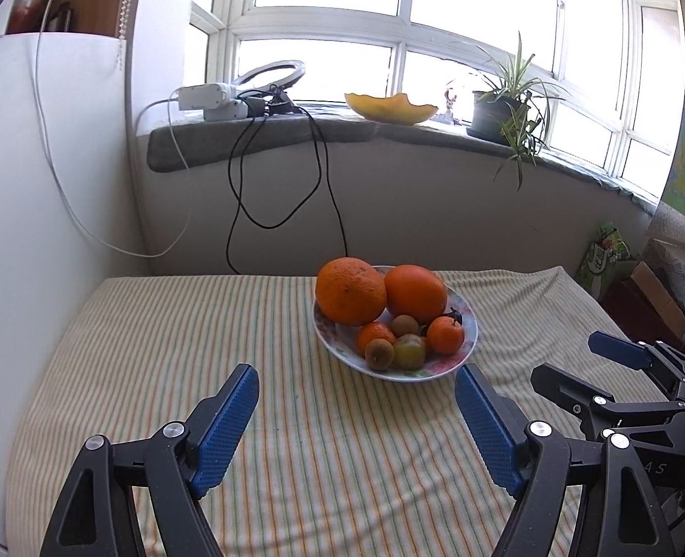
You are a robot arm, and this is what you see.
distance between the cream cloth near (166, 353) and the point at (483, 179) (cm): 63.0
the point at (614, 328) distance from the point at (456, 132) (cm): 48.2
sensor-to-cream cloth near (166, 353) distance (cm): 28.0
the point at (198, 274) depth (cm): 58.9
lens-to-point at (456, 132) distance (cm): 55.0
